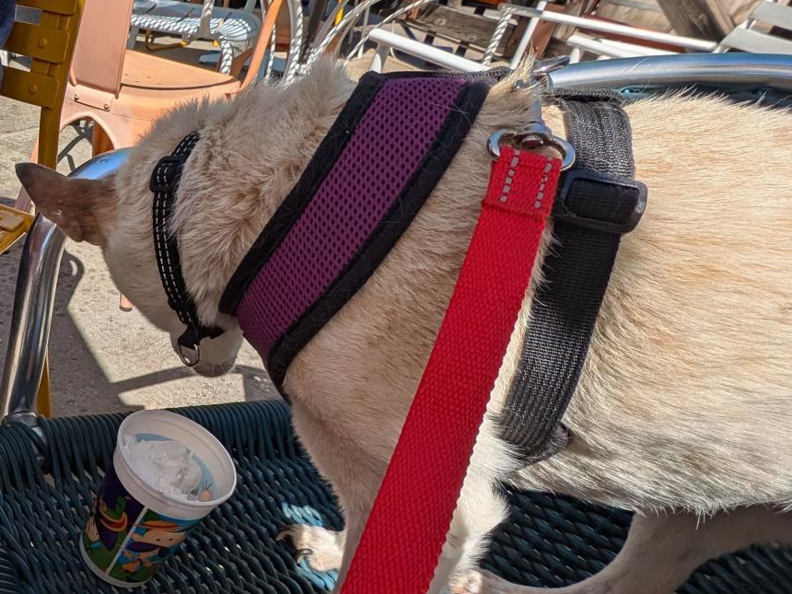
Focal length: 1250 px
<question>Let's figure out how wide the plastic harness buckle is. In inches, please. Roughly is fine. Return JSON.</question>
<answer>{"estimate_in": 1}</answer>
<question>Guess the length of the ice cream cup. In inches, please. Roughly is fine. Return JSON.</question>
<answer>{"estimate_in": 4}</answer>
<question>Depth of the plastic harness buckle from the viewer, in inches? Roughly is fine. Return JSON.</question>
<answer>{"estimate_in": 21}</answer>
